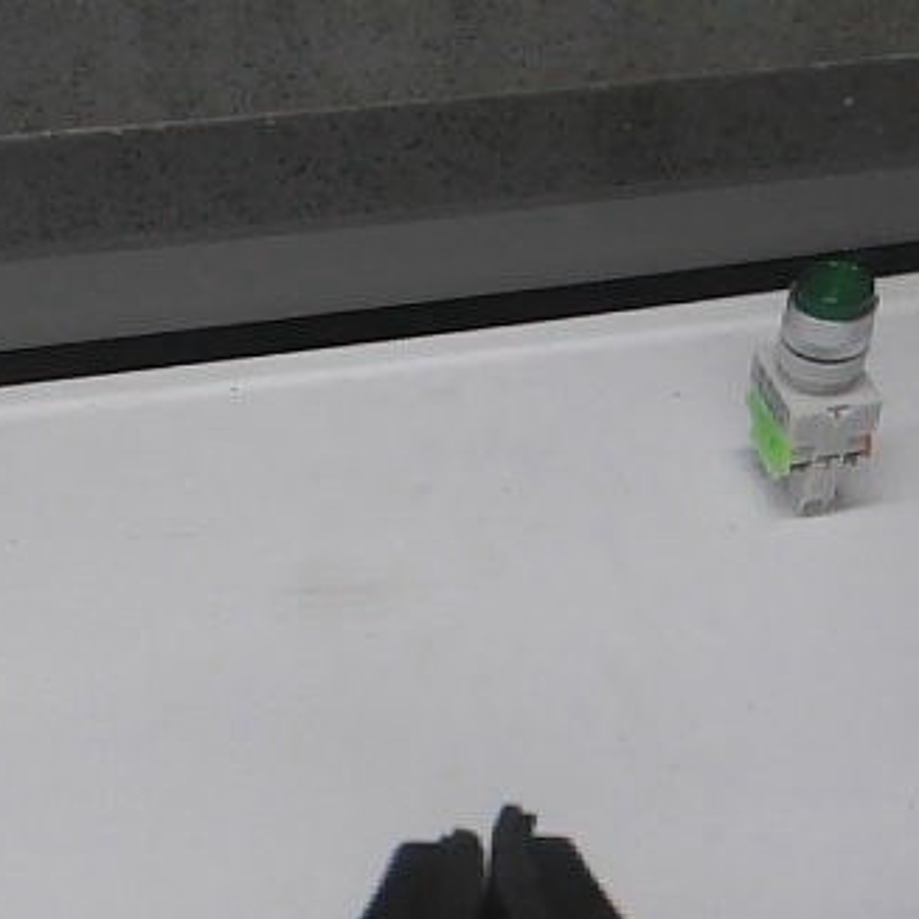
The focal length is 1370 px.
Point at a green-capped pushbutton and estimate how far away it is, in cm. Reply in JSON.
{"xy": [836, 293], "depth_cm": 40.8}
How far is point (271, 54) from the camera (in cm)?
47.3
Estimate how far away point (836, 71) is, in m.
0.47
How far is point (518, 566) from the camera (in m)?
0.45
